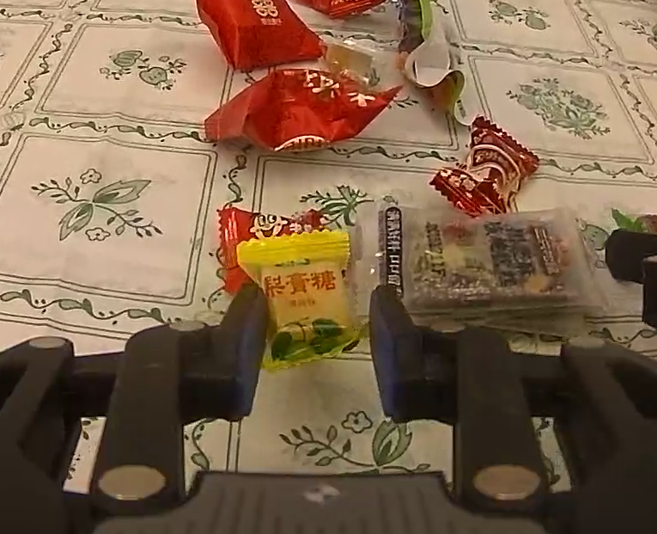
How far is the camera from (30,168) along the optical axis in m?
0.229

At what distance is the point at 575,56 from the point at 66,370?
1.045ft

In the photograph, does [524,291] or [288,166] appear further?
[288,166]

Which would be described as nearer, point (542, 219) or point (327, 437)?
point (327, 437)

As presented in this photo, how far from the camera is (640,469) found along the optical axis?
0.063m

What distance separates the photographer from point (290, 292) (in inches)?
6.15

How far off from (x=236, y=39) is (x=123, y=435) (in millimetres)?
220

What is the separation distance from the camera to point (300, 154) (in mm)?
252

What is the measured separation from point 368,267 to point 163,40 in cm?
16.3

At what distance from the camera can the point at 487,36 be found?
12.82 inches

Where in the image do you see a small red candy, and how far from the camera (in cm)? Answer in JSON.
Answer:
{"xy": [486, 166], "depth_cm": 23.9}

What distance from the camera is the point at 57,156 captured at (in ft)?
0.770

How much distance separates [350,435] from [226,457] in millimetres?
36

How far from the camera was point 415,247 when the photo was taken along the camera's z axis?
0.203 m

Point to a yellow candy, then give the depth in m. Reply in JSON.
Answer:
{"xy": [307, 300], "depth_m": 0.156}

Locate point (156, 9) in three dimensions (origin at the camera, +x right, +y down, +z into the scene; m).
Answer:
(-0.090, -0.131, 0.306)

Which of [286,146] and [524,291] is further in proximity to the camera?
[286,146]

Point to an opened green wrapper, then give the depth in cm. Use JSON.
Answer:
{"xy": [414, 21], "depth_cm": 28.0}

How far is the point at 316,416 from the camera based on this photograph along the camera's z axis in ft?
0.610

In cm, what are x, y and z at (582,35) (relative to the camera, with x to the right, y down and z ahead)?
(15.0, -13.0, 33.6)
